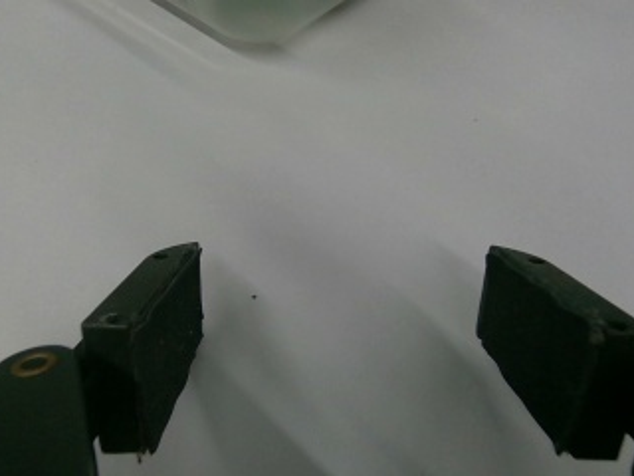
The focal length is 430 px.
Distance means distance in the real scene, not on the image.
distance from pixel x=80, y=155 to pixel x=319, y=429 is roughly 10.8 cm
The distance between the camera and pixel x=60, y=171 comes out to 12.9 cm.
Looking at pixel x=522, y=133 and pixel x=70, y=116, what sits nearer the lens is pixel x=70, y=116.
